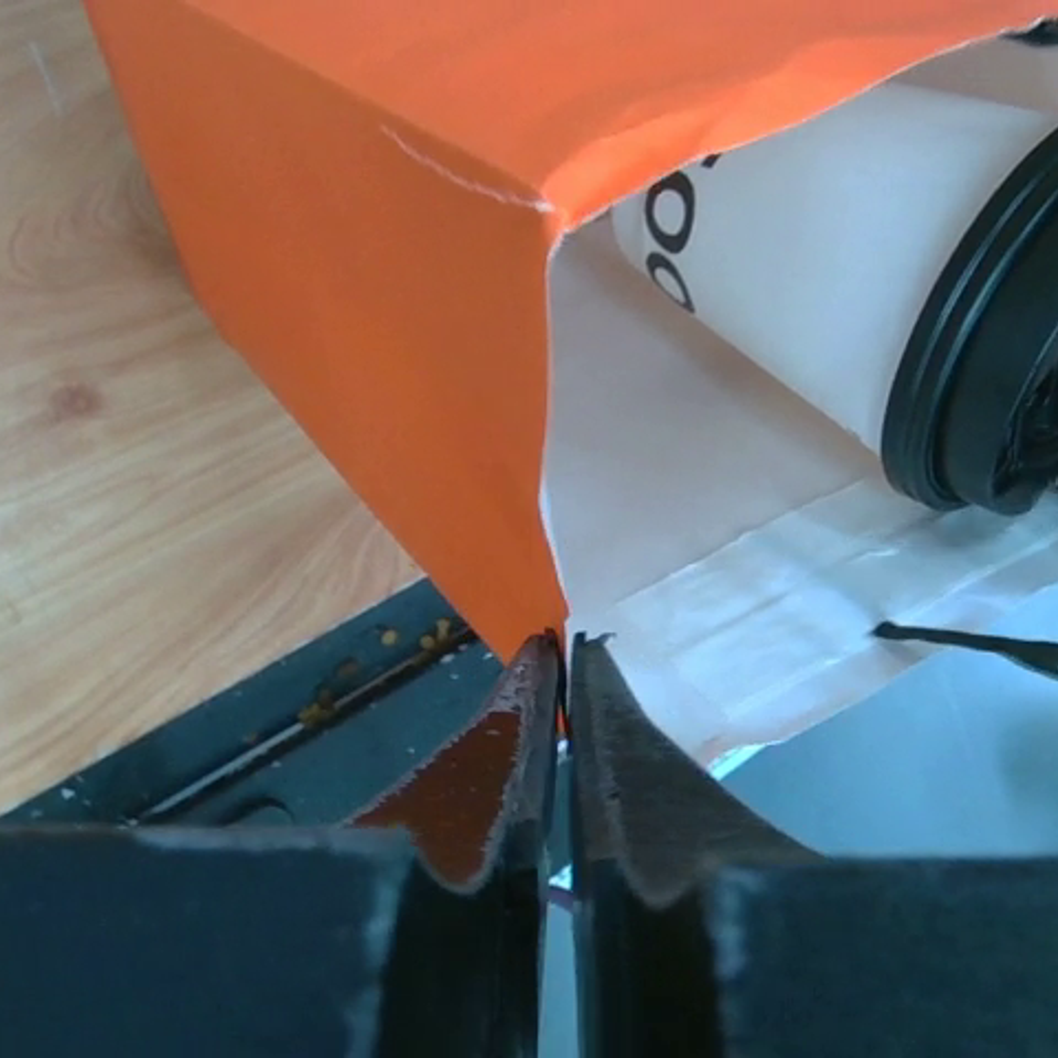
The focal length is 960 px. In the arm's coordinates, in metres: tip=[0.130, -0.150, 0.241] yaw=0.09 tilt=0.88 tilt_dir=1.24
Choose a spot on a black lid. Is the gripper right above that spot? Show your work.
Black lid: pixel (1052, 298)
Spot straight below the gripper: (285, 522)
Error right in the image ≈ 0.093 m
Error up in the image ≈ 0.060 m
Image right, in the arm's axes = (cos(yaw), sin(yaw)) = (cos(0.09), sin(0.09)) = (0.996, 0.090)
Image up, in the arm's axes = (-sin(yaw), cos(yaw)) = (-0.090, 0.996)
Move = error right * image right + error up * image up = 0.093 * (0.996, 0.090) + 0.060 * (-0.090, 0.996) = (0.087, 0.068) m
Target = tip + move = (0.130, -0.150) + (0.087, 0.068) = (0.217, -0.082) m
Distance to move = sqrt(0.087^2 + 0.068^2) = 0.110 m
Lined up (within 0.02 m)? 0.110 >= 0.02, so no
